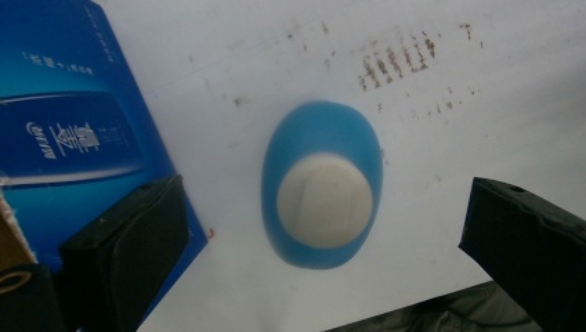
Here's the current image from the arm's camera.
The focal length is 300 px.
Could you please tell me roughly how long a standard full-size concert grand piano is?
About 2.7 metres

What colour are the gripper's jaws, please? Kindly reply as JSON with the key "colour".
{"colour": "black"}

What's the distance from my viewpoint to the surface at (389, 248) (mm)?
Estimated at 300 millimeters.

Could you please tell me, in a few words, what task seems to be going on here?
Probably positioning a gripper to grasp an object

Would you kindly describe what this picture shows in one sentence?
A rounded object sits on a marked, pale surface between two dark gripper jaws, with a printed box at the left edge.

Which has the larger depth value, the surface at (36, 126) or the spot at (321, 183)?
The surface at (36, 126) is the farther one.

